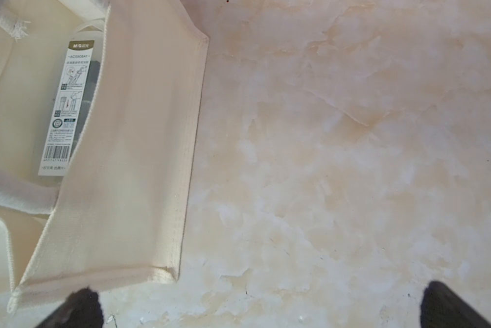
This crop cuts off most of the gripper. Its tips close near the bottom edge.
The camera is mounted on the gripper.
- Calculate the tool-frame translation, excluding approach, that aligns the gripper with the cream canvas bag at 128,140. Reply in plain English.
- To line the gripper up with the cream canvas bag at 128,140 in its own frame, it should move 98 millimetres to the left and 29 millimetres down.
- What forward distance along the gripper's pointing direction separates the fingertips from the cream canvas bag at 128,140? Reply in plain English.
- The forward offset of the cream canvas bag at 128,140 from the gripper's fingertips along the gripper's axis is 142 millimetres.
